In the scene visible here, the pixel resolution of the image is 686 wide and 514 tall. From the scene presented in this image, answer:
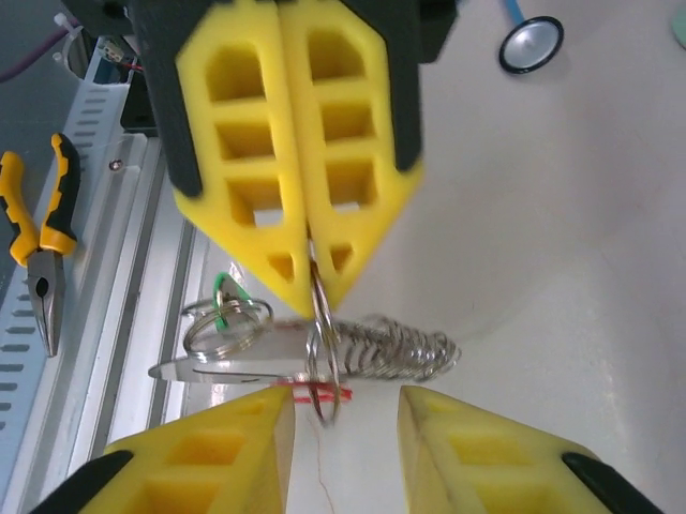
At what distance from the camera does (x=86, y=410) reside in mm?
237

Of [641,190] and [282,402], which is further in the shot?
[641,190]

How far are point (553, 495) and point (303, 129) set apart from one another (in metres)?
0.072

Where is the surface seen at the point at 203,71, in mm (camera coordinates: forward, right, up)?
(77, -25, 34)

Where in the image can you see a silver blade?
(230, 368)

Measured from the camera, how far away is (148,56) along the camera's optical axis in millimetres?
76

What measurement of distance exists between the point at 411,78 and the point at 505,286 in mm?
199

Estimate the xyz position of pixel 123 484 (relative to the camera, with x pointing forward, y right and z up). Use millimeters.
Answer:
(56, -29, -31)

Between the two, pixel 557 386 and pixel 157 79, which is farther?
pixel 557 386

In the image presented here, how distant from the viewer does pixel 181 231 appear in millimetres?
281

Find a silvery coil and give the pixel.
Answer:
(399,348)

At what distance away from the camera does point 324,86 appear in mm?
80

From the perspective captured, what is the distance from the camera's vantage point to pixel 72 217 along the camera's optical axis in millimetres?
286

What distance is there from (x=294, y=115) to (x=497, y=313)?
0.204 m

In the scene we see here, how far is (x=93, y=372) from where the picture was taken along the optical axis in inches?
9.66

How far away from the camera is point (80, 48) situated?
14.11 inches

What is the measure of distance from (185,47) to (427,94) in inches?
10.73

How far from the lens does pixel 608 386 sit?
228 millimetres

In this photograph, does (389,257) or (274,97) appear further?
(389,257)
